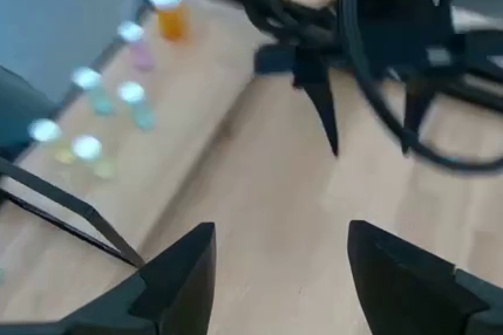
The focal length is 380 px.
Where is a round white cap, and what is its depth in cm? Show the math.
Location: (45, 131)
Opposite edges: (28, 130), (60, 130)
Size in the image = 60 - 28 = 32 px
True size: about 3.6 cm
Distance from the camera = focal length * true size / size in the image = 380 * 3.6 / 32 = 42.8 cm
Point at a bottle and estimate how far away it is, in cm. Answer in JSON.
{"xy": [130, 89], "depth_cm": 44.8}
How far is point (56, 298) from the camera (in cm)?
44.6
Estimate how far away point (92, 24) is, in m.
1.772
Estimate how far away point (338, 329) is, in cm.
42.5
